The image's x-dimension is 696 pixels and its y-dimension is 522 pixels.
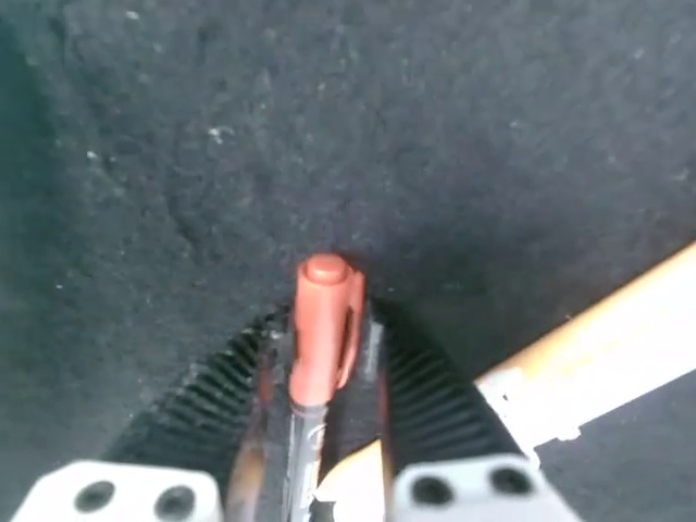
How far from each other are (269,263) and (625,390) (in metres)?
0.084

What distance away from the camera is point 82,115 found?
95mm

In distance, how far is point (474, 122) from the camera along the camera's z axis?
8.6 cm

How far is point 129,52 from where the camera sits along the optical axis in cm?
8.7

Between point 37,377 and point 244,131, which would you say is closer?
point 244,131

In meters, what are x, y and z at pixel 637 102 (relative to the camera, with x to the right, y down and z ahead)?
(0.048, -0.025, 0.081)

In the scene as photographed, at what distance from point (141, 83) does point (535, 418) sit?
11.2 cm

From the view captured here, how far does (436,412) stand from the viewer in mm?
92

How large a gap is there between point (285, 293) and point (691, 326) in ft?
0.276

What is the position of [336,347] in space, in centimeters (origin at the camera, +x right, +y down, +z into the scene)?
(-0.1, 2.2, 11.6)

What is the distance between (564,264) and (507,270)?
0.011 metres

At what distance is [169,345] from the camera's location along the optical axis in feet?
0.428

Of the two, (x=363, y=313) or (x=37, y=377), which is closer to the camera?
(x=363, y=313)

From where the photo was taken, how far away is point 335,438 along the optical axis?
5.74 inches

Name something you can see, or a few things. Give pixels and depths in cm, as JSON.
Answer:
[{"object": "red capped pen", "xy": [324, 322], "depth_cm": 11.0}, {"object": "orange pencil", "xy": [318, 348], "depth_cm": 11.4}]

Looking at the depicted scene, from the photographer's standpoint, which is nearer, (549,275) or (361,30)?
(361,30)

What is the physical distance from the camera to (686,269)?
93 mm

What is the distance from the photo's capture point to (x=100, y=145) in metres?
0.098
